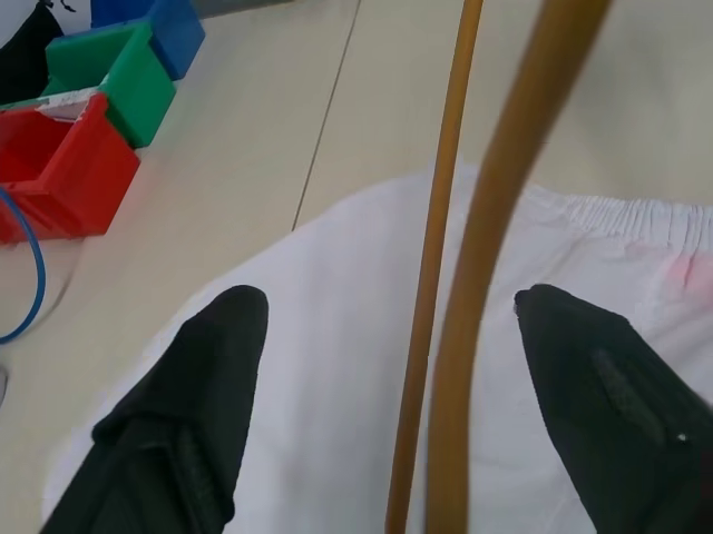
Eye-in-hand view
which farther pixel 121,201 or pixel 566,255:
Pixel 121,201.
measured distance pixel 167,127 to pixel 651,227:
46.3 cm.
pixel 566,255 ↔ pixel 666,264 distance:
5.3 cm.
